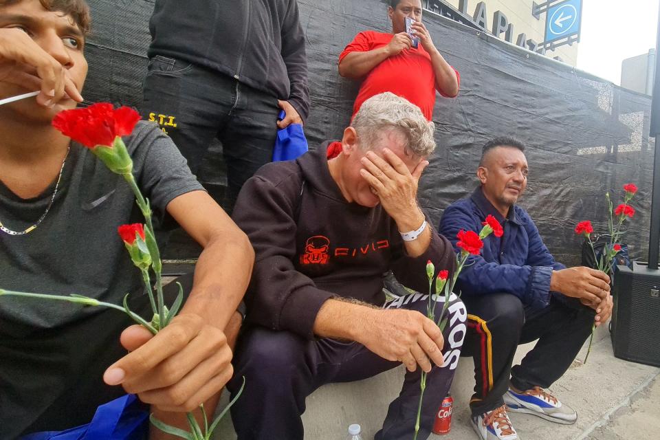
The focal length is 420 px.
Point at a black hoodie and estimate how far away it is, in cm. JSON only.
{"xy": [320, 245], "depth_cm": 110.4}
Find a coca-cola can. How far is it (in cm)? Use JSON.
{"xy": [444, 416], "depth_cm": 128.1}
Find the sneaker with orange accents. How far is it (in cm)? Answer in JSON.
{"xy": [540, 405], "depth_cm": 144.2}
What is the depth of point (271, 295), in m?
0.899
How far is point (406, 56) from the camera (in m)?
1.747
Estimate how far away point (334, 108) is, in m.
2.043
